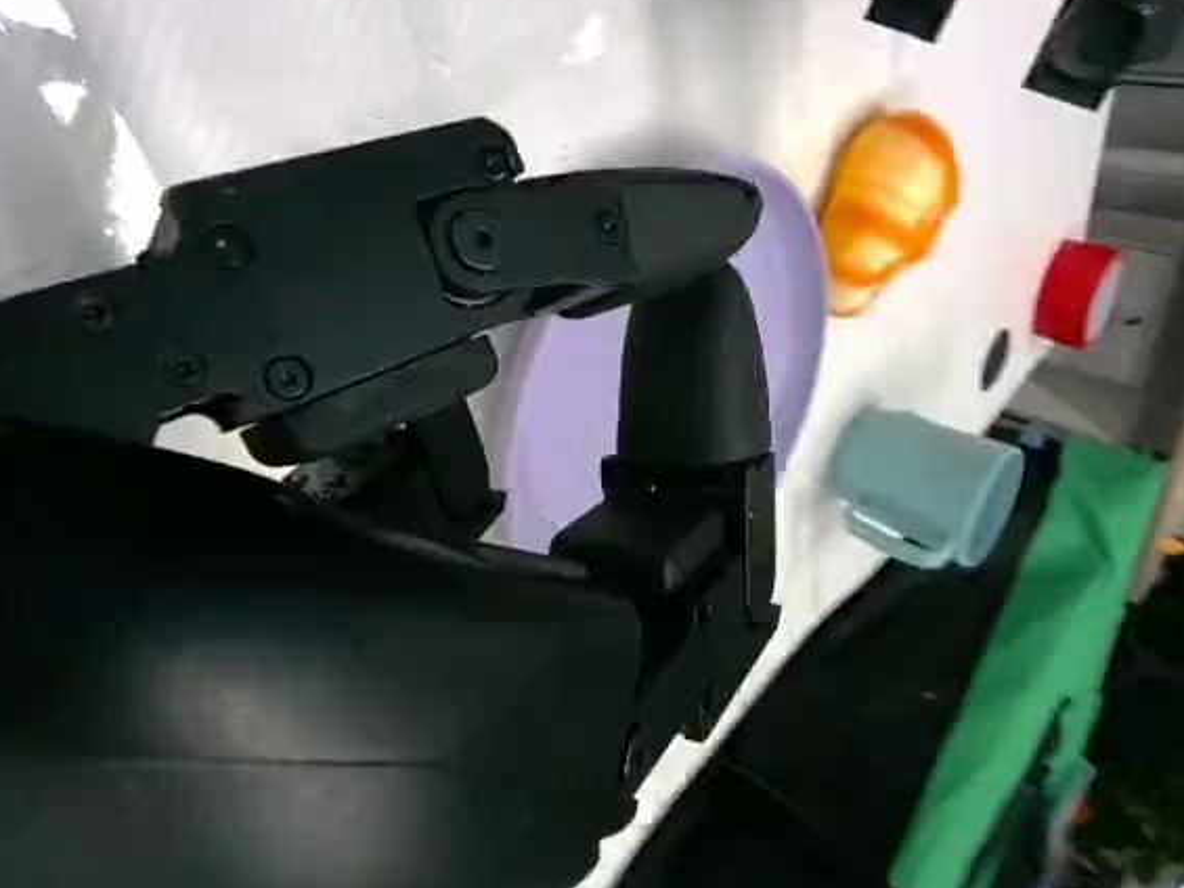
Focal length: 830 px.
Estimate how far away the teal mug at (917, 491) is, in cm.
51.1
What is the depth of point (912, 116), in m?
0.40
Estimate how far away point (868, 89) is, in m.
0.40
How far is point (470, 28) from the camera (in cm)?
22.9
